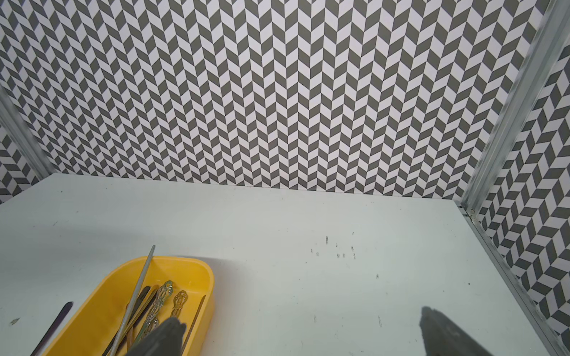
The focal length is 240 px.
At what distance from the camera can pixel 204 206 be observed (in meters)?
0.581

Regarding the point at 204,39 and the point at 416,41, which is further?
the point at 204,39

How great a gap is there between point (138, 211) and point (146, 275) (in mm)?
218

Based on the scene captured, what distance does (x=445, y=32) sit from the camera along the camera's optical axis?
44.2 cm

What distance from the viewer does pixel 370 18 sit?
0.448 m

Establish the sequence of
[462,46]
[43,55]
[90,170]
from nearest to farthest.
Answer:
[462,46] → [43,55] → [90,170]

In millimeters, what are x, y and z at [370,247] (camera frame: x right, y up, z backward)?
(174, -131, -489)

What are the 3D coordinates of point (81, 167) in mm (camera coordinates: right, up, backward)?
(-590, 26, -701)

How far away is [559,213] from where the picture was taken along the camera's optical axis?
0.394 m

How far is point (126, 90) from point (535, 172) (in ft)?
2.816

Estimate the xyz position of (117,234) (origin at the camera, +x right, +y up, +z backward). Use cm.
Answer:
(-34.8, -11.2, -50.0)

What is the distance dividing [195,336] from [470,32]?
63.0cm

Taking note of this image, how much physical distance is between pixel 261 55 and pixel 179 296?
44.6cm

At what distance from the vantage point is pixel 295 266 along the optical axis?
0.446 meters

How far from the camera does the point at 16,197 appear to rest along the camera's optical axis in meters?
0.598

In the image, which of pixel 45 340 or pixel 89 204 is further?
pixel 89 204

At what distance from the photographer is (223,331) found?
1.148 ft

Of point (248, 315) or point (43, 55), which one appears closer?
point (248, 315)

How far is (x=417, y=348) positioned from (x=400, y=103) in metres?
0.415

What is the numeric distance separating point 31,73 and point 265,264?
689mm

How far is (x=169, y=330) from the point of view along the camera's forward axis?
9.0 centimetres

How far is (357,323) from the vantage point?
36.5 centimetres

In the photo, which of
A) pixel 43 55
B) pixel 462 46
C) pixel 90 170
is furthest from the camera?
pixel 90 170
